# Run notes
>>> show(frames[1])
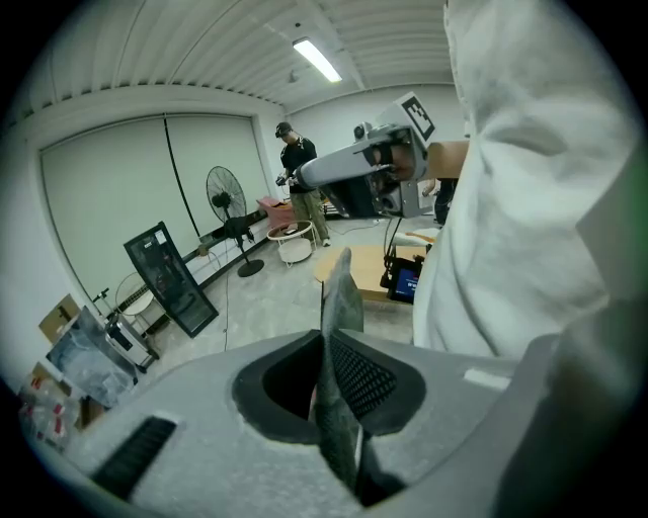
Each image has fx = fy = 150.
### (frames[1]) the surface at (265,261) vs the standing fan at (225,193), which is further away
The surface at (265,261)

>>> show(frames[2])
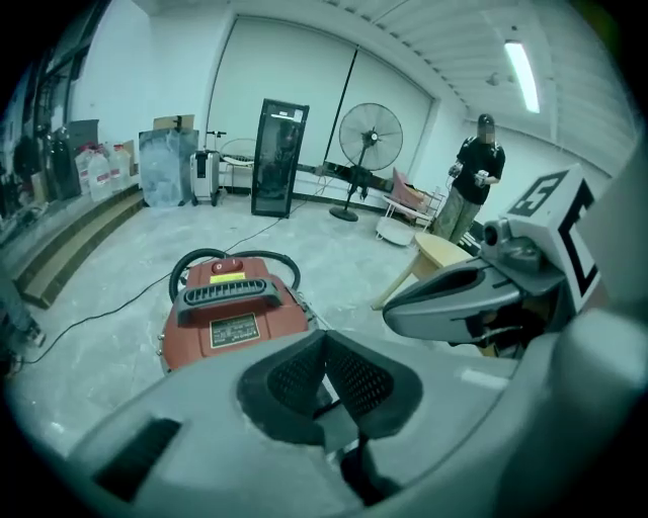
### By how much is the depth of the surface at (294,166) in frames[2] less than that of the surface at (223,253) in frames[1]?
3.0ft

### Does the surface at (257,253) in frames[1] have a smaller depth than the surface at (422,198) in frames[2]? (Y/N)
N

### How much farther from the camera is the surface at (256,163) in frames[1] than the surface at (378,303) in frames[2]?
6.6ft

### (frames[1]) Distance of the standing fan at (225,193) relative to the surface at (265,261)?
Around 3.7ft

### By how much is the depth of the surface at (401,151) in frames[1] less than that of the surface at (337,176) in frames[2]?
7.5ft

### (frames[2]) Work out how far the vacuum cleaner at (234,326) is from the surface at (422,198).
Around 8.8ft

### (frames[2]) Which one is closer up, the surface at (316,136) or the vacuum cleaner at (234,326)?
The vacuum cleaner at (234,326)

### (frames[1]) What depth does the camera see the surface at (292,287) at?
Around 5.4ft

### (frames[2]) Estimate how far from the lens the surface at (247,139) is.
Around 5.4ft

